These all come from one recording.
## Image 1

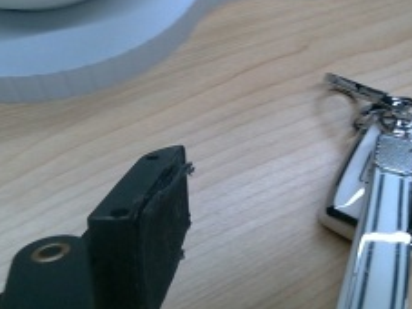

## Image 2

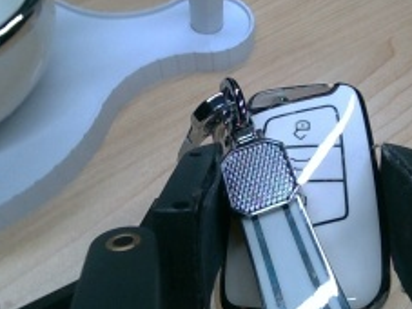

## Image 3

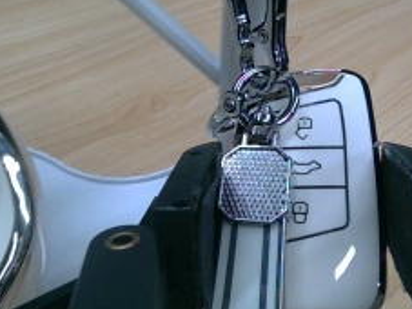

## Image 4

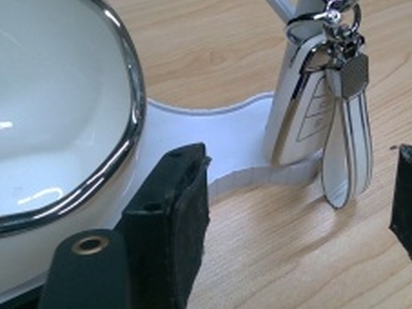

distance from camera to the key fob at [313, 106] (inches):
6.7
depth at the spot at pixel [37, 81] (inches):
7.9
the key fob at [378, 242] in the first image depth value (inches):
4.9
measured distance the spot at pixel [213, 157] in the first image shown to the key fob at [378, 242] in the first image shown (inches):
3.0
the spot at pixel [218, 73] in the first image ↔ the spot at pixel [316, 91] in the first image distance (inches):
1.9
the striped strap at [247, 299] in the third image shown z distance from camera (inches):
3.0
